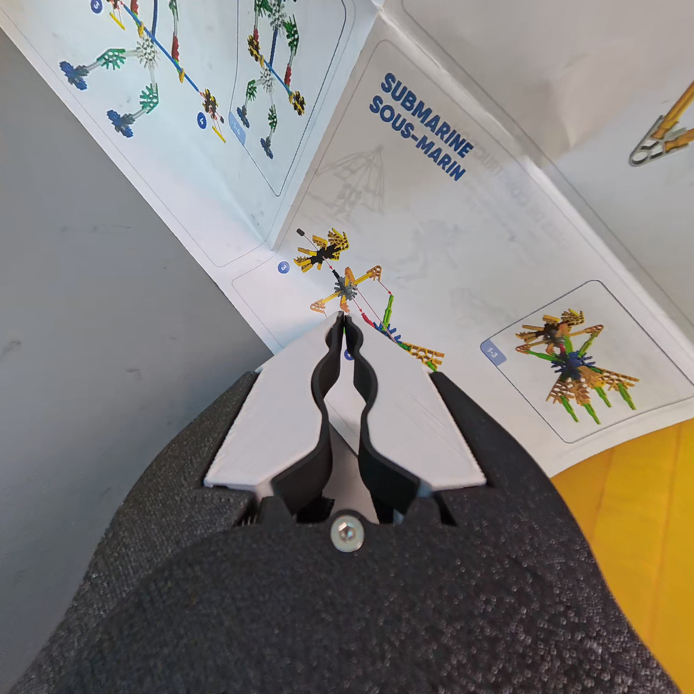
Let me know the depth of pixel column 249, row 47. Answer in centimeters.
11.0 cm
Pixel column 426, row 197 from the white instruction sheet at column 412, row 210, distance in centimeters?
0.7 cm
Say the depth of pixel column 617, row 275. Answer in centimeters.
10.5 cm
Need depth of the white instruction sheet at column 412, row 210 from the camera. Answer in centimeters.
12.0 cm
How far does pixel column 5, row 677 sit from pixel column 634, row 7 in centimeters?
26.5 cm
Quick one: depth of pixel column 634, row 7 in centimeters?
6.9 cm
At what distance from the camera does pixel column 426, row 197 appear in centimeters?
11.5 cm
Please report the distance between the lens and pixel column 408, row 343. Answer in centimeters.
15.2 cm
